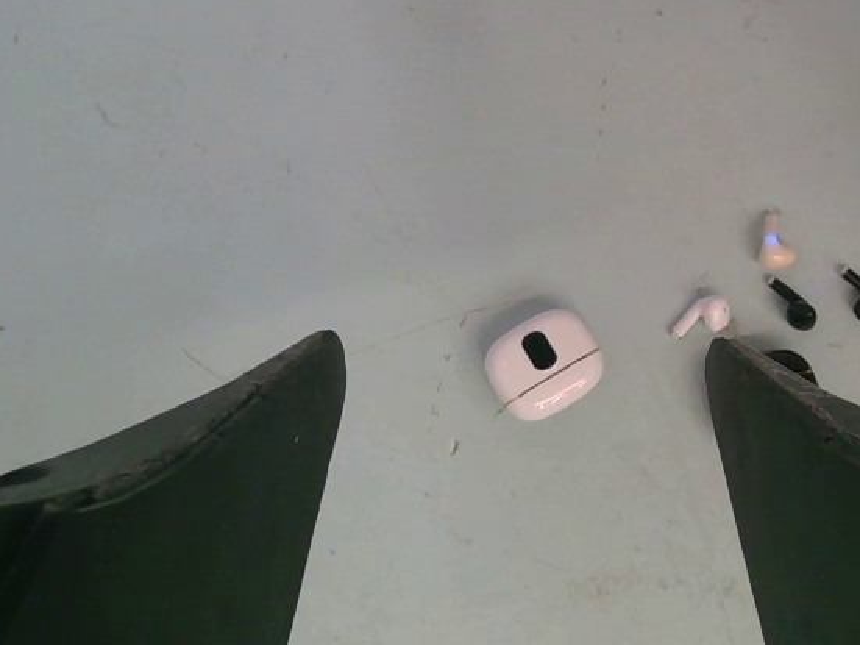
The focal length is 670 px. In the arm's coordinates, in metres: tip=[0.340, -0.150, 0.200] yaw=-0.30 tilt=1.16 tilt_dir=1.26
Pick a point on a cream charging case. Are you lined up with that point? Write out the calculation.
Cream charging case: pixel (545, 359)
Going straight down, the gripper lands at: (510, 411)
Gap right in the image ≈ 0.016 m
Gap up in the image ≈ 0.023 m
Image right, in the arm's axes = (cos(yaw), sin(yaw)) = (cos(-0.30), sin(-0.30)) = (0.955, -0.296)
Image up, in the arm's axes = (-sin(yaw), cos(yaw)) = (0.296, 0.955)
Move = gap right × image right + gap up × image up = 0.016 × (0.955, -0.296) + 0.023 × (0.296, 0.955) = (0.022, 0.017) m
Goal = tip + move = (0.340, -0.150) + (0.022, 0.017) = (0.362, -0.133) m
Distance to move = √(0.022² + 0.017²) = 0.028 m
Lined up (within 0.02 m)? 0.028 ≥ 0.02, so no
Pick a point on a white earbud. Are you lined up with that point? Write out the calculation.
White earbud: pixel (710, 310)
Going straight down, the gripper lands at: (510, 411)
Gap right in the image ≈ 0.101 m
Gap up in the image ≈ 0.050 m
Image right, in the arm's axes = (cos(yaw), sin(yaw)) = (cos(-0.30), sin(-0.30)) = (0.955, -0.296)
Image up, in the arm's axes = (-sin(yaw), cos(yaw)) = (0.296, 0.955)
Move = gap right × image right + gap up × image up = 0.101 × (0.955, -0.296) + 0.050 × (0.296, 0.955) = (0.111, 0.018) m
Goal = tip + move = (0.340, -0.150) + (0.111, 0.018) = (0.451, -0.132) m
Distance to move = √(0.111² + 0.018²) = 0.112 m
Lined up (within 0.02 m)? 0.112 ≥ 0.02, so no
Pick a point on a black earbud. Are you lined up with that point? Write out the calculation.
Black earbud: pixel (803, 317)
Going straight down, the gripper lands at: (510, 411)
Gap right in the image ≈ 0.148 m
Gap up in the image ≈ 0.047 m
Image right, in the arm's axes = (cos(yaw), sin(yaw)) = (cos(-0.30), sin(-0.30)) = (0.955, -0.296)
Image up, in the arm's axes = (-sin(yaw), cos(yaw)) = (0.296, 0.955)
Move = gap right × image right + gap up × image up = 0.148 × (0.955, -0.296) + 0.047 × (0.296, 0.955) = (0.155, 0.001) m
Goal = tip + move = (0.340, -0.150) + (0.155, 0.001) = (0.495, -0.149) m
Distance to move = √(0.155² + 0.001²) = 0.155 m
Lined up (within 0.02 m)? 0.155 ≥ 0.02, so no
